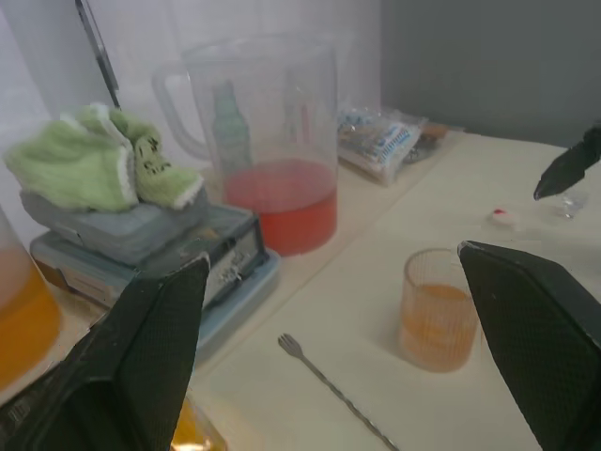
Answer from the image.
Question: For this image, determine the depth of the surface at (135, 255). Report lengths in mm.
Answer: Somewhere near 359 millimetres.

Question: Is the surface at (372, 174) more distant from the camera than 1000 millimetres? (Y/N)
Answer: N.

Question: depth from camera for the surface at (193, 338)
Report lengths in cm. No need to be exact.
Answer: Close to 9 centimetres.

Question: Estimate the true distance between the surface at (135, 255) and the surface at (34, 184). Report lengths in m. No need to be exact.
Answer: Around 0.12 metres.

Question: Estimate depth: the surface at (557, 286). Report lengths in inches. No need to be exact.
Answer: The camera is 3 inches from the surface at (557, 286).

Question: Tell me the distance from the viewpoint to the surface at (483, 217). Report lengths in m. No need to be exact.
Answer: I'd estimate 0.53 metres.

